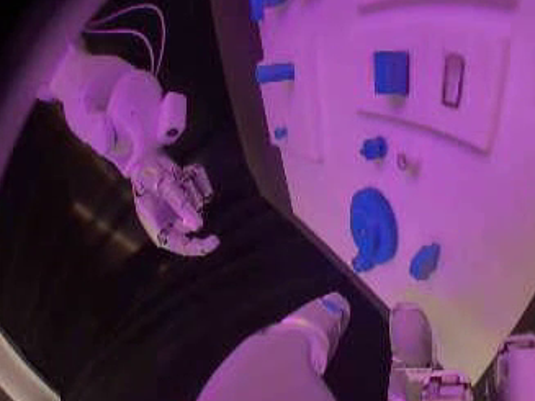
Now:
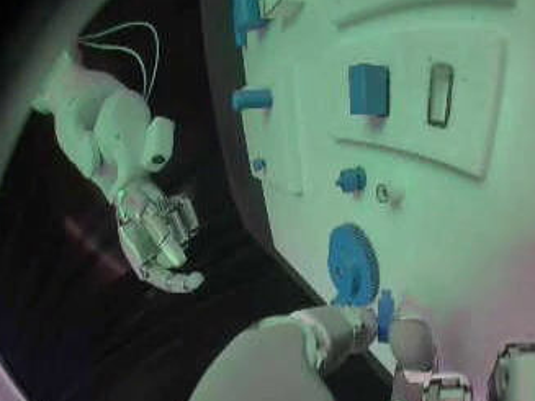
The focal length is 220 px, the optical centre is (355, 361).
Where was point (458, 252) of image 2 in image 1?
[468, 216]
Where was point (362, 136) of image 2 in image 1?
[384, 111]
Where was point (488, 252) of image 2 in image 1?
[493, 217]
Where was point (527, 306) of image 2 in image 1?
[526, 264]
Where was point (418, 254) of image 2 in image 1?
[432, 216]
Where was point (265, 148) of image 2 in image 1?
[286, 117]
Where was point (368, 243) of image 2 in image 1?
[389, 205]
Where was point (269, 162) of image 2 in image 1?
[289, 131]
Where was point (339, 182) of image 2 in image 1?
[361, 150]
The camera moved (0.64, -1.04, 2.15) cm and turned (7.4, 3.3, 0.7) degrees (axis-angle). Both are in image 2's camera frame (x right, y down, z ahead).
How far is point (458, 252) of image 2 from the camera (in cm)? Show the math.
Same point in image 1: (468, 216)
Lens distortion: too large to triangulate
Estimated depth ≈ 10.7 cm
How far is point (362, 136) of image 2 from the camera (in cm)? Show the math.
Same point in image 1: (384, 111)
Lens distortion: too large to triangulate
Estimated depth ≈ 11.0 cm
